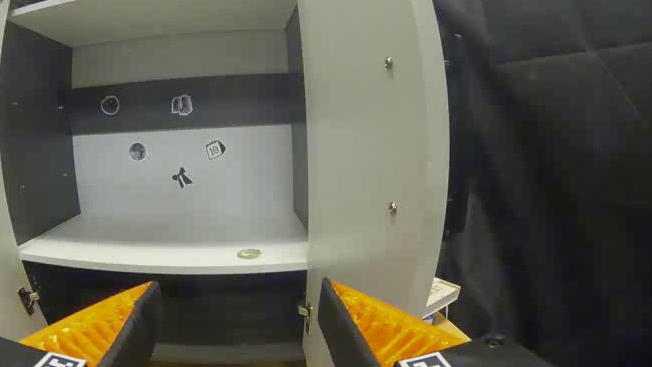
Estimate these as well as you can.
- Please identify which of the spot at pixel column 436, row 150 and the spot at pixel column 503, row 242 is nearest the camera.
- The nearer one is the spot at pixel column 436, row 150.
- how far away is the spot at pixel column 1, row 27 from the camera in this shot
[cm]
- Roughly 24.1 cm.
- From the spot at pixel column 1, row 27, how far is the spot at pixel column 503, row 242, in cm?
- That's roughly 141.8 cm.
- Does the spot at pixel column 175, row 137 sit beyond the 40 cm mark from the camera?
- Yes.
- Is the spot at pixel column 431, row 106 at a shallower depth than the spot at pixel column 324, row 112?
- Yes.
